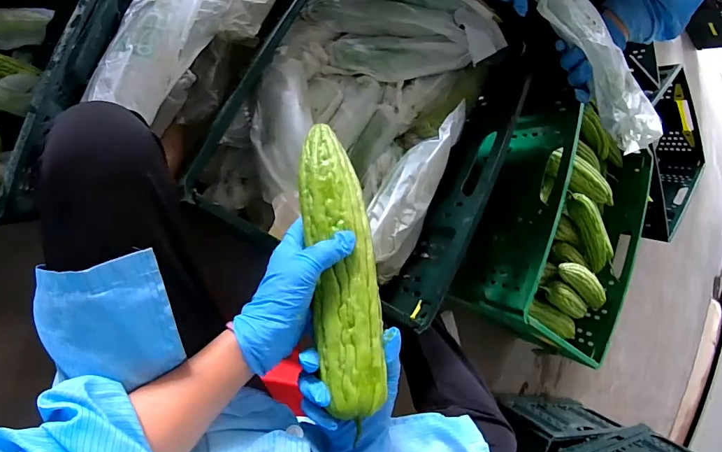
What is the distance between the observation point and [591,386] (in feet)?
4.633

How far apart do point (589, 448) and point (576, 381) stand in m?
0.485

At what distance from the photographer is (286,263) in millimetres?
384

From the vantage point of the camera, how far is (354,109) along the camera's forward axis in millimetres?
720

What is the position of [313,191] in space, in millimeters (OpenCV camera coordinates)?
(-45, -33, 412)

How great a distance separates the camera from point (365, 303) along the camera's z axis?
1.292ft

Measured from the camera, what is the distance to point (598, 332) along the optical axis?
956 mm

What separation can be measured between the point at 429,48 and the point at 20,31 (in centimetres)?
73.5

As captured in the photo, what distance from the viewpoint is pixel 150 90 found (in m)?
0.577

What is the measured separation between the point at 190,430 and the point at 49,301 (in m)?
0.161

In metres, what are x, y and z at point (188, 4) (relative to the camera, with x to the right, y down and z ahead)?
(-0.249, -0.367, 0.590)

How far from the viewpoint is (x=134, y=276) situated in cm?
28.1

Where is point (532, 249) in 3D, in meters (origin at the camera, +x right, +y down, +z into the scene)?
(0.331, 0.035, 0.782)

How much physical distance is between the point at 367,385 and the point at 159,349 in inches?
7.34

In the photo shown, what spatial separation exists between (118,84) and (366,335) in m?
0.506

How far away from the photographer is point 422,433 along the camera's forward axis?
526mm

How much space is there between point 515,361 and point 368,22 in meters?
0.973

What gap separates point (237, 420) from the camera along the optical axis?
367mm
